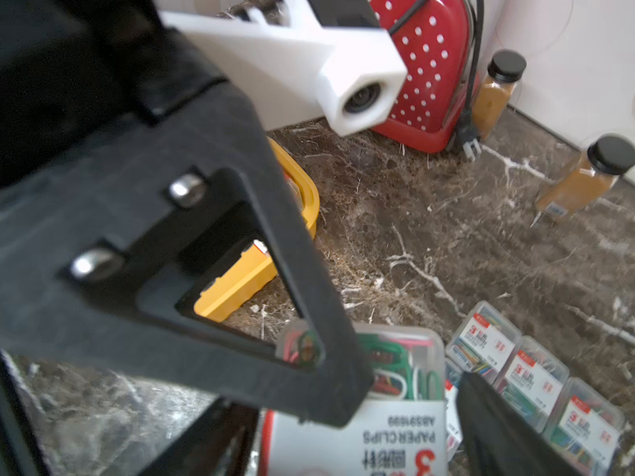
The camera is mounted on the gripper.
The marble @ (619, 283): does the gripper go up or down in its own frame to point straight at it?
Down.
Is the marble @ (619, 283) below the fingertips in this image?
No.
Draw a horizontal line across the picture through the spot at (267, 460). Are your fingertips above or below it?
Above.
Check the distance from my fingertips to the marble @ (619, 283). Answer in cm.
Roughly 40.3 centimetres.
